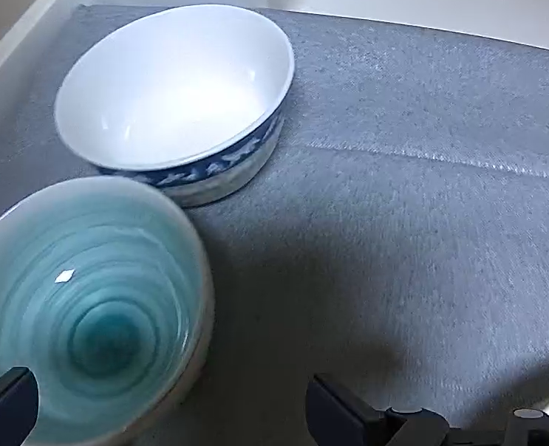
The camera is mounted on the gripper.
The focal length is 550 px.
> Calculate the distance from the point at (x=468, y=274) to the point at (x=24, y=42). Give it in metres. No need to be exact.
0.30
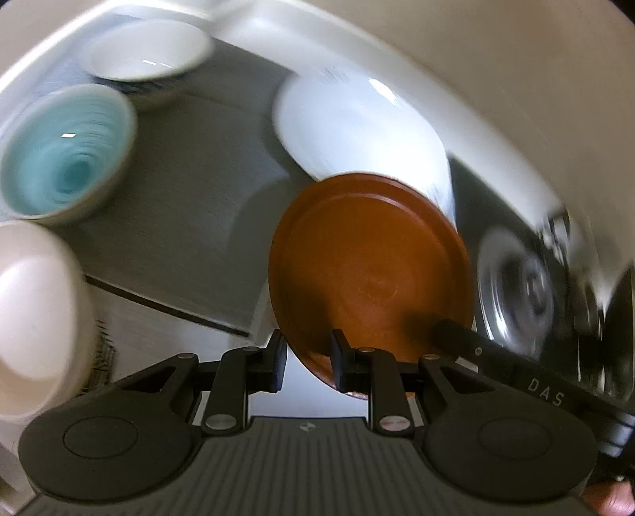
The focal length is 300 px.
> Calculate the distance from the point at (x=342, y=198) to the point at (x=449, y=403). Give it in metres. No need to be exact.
0.14
